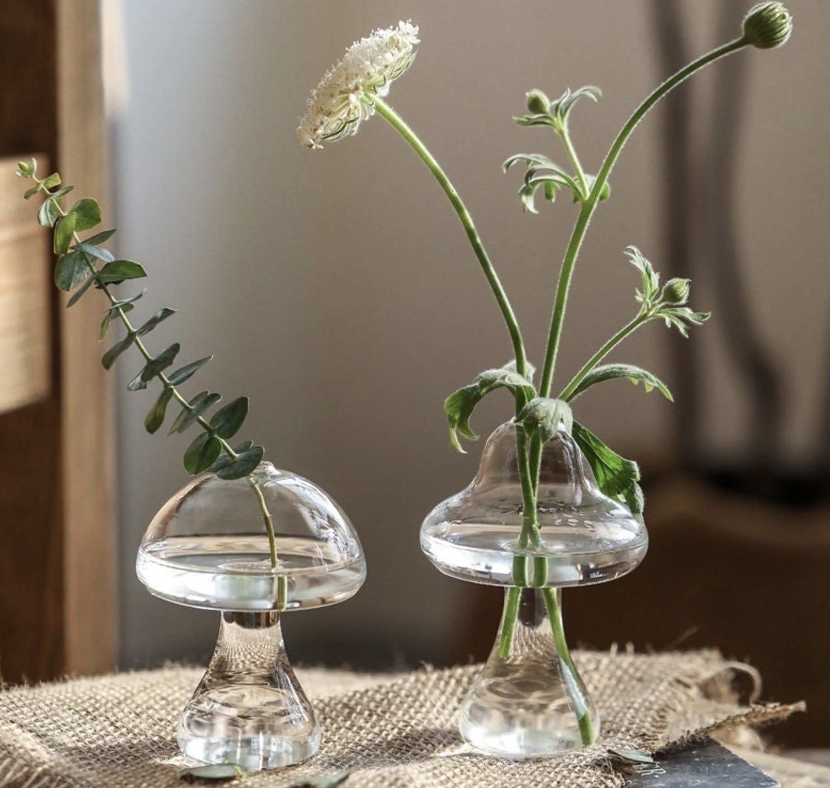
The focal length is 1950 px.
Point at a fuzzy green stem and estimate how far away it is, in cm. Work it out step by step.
Position in the image: (594, 202)
Edge pixels: (540, 394), (741, 37)
Span in pixels = √((741 - 540)² + (394 - 37)²) = 410 px
Actual span ≈ 14.3 cm
Distance = focal length · actual span / span in pixels = 1950 · 14.3 / 410 = 68.0 cm
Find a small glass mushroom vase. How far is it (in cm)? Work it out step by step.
Position in the image: (530, 613)
Edge pixels: (515, 427), (528, 756)
Span in pixels = √((528 - 515)² + (756 - 427)²) = 329 px
Actual span ≈ 11.6 cm
Distance = focal length · actual span / span in pixels = 1950 · 11.6 / 329 = 68.8 cm
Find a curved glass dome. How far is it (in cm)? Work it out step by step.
Position in the image: (238, 545)
Edge pixels: (142, 544), (361, 549)
Span in pixels = √((361 - 142)² + (549 - 544)²) = 219 px
Actual span ≈ 7.5 cm
Distance = focal length · actual span / span in pixels = 1950 · 7.5 / 219 = 66.8 cm
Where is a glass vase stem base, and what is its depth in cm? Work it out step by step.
Position in the image: (530, 690)
Edge pixels: (523, 758), (535, 588)
Span in pixels = √((535 - 523)² + (758 - 588)²) = 170 px
Actual span ≈ 6.1 cm
Distance = focal length · actual span / span in pixels = 1950 · 6.1 / 170 = 70.0 cm
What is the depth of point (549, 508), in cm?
67.8
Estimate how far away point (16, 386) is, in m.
0.901
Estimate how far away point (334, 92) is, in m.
0.650
